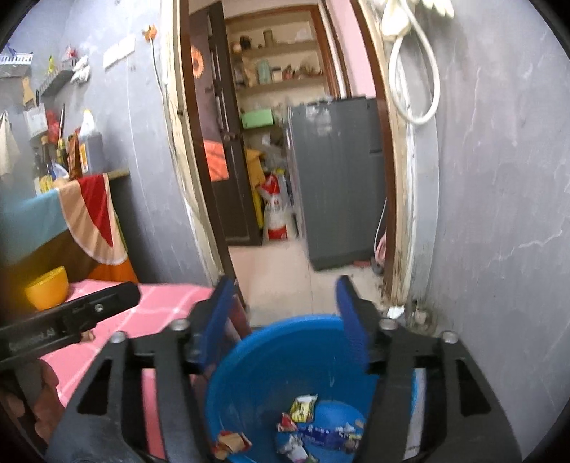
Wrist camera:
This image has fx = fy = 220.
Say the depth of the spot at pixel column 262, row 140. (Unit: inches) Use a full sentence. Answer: Measured from the camera, the spot at pixel column 262, row 140 is 61.3 inches away.
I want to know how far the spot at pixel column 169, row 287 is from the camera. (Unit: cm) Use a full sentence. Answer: The spot at pixel column 169, row 287 has a depth from the camera of 33.8 centimeters.
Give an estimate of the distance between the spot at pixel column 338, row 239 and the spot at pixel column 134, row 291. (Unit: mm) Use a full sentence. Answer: The Euclidean distance from the spot at pixel column 338, row 239 to the spot at pixel column 134, row 291 measures 1056 millimeters.
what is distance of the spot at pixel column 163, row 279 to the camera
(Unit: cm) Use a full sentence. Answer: The estimated depth of the spot at pixel column 163, row 279 from the camera is 79.1 centimeters.
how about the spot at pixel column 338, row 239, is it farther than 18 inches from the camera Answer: Yes.
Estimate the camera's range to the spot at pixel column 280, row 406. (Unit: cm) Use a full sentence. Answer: The distance between the lens and the spot at pixel column 280, row 406 is 36.2 centimeters.
